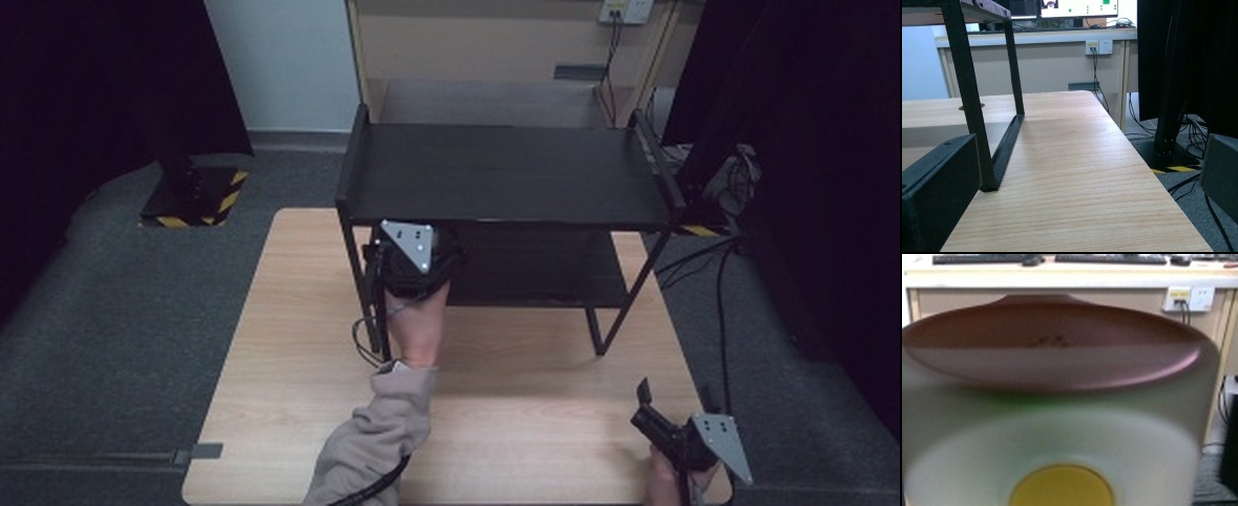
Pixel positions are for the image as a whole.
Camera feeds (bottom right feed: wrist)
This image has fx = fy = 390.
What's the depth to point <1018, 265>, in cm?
139.2 cm

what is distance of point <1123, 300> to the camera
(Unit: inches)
55.3 in

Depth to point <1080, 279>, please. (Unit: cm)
134.6 cm

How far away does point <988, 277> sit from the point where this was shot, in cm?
128.9 cm

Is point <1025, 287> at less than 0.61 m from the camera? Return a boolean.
false

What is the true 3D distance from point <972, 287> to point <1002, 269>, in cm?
12.3 cm

